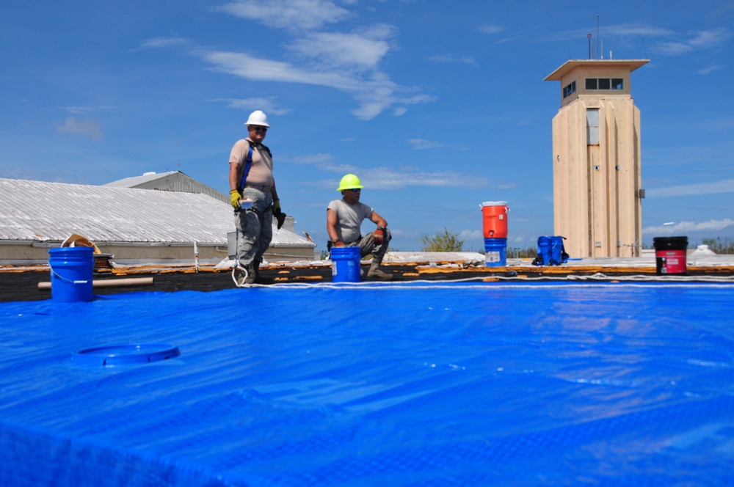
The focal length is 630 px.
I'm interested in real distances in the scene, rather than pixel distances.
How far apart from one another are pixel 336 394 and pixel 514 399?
1.56 feet

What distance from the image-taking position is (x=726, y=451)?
1.21 metres

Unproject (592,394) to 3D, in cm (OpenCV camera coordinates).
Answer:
(59, 39, 164)

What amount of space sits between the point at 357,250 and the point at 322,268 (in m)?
4.66

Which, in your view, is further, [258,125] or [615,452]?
[258,125]

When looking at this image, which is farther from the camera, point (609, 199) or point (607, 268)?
point (609, 199)

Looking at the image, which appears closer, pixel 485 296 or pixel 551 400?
pixel 551 400

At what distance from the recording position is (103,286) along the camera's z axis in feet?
19.6

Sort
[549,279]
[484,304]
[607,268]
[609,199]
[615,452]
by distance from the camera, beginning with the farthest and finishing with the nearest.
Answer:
1. [609,199]
2. [607,268]
3. [549,279]
4. [484,304]
5. [615,452]

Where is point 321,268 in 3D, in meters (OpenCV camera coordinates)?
(-0.78, 0.42, 10.83)

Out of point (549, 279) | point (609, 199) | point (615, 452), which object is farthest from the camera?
point (609, 199)

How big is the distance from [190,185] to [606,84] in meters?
22.1

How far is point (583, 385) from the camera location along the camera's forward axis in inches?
68.1

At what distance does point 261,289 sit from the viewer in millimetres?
5777

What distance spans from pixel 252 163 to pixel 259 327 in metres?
3.55

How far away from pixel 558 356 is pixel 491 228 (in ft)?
28.2

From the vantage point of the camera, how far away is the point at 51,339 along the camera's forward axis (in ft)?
9.37

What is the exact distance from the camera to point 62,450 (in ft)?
4.59

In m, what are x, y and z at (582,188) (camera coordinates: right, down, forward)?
(7.13, -1.83, 20.77)

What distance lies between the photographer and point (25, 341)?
284cm

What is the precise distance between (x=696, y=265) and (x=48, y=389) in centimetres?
881

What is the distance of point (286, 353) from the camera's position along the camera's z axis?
2369 millimetres

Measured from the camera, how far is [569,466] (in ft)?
3.84
